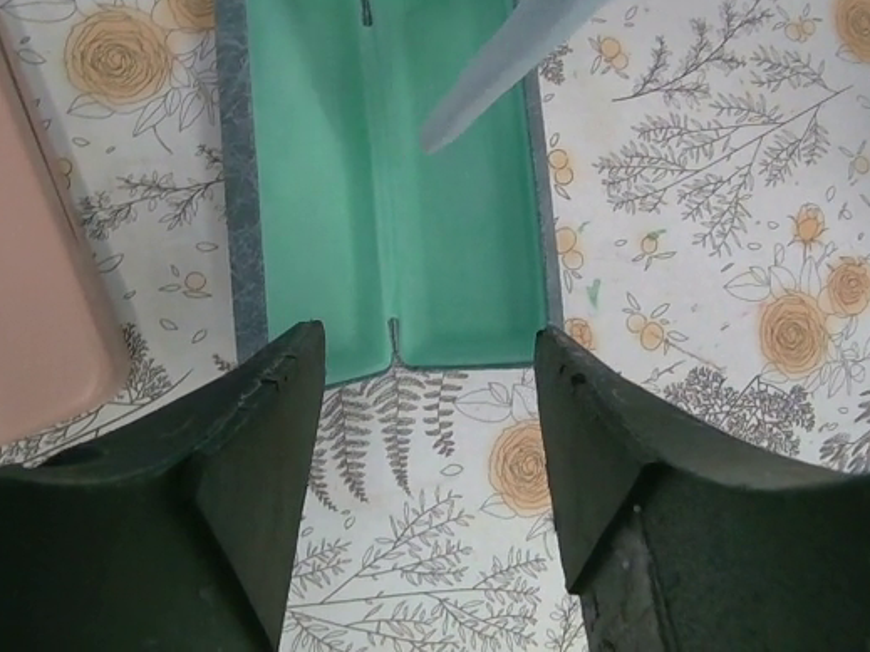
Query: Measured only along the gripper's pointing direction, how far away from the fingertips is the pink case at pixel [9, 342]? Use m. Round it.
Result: 0.03 meters.
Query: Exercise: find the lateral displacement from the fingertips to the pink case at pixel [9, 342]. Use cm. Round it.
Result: Left by 14 centimeters.
